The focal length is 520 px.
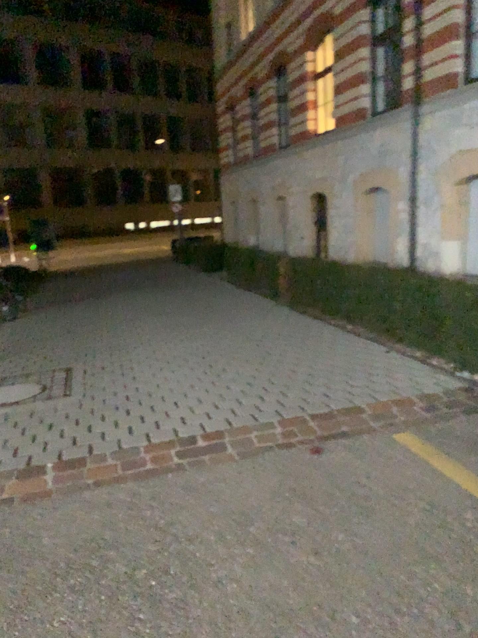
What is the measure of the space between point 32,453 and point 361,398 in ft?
8.12

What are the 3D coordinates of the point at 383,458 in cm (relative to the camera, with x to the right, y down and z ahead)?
(90, 90, 320)

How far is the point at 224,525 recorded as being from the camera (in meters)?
2.62

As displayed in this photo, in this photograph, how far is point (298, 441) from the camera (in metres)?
3.54

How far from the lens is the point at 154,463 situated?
11.1ft

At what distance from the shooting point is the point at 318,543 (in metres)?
2.43

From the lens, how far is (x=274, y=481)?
9.96ft

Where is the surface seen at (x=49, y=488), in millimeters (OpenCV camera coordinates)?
(-1144, 1072, 3166)

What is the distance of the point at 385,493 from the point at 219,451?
116cm

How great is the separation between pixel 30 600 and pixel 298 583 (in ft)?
3.75

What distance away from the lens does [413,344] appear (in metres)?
4.99

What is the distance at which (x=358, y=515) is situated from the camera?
8.59 ft

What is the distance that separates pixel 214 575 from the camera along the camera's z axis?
2.26 meters

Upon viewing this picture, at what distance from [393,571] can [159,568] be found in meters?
1.02

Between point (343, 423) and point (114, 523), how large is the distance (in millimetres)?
1746

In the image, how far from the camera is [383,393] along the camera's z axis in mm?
4164

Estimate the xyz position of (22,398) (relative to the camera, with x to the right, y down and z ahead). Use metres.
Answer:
(-1.96, 0.79, 4.73)
